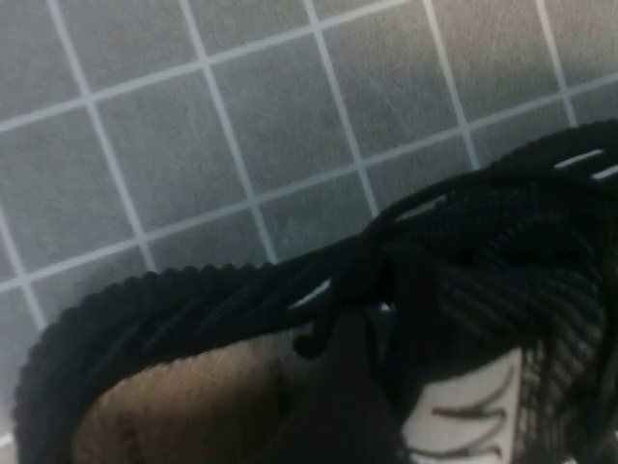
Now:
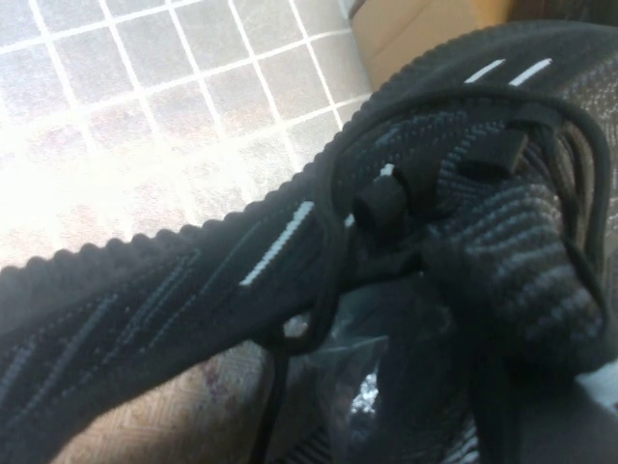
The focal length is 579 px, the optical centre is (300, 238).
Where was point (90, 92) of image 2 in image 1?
out of view
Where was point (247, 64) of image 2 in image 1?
out of view
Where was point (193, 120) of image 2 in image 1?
out of view
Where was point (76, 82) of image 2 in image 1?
out of view
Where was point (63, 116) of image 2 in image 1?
out of view
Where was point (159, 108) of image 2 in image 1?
out of view
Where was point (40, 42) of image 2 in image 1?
out of view
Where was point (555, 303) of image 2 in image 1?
moved
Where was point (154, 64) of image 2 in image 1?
out of view
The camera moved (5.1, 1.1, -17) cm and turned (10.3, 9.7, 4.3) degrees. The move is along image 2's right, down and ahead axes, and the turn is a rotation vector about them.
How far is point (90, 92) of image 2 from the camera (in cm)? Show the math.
Match in image 1: out of view, so can't triangulate
Depth by eye ≈ 36.0 cm
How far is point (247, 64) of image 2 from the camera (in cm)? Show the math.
Match in image 1: out of view, so can't triangulate
Depth by eye ≈ 39.3 cm
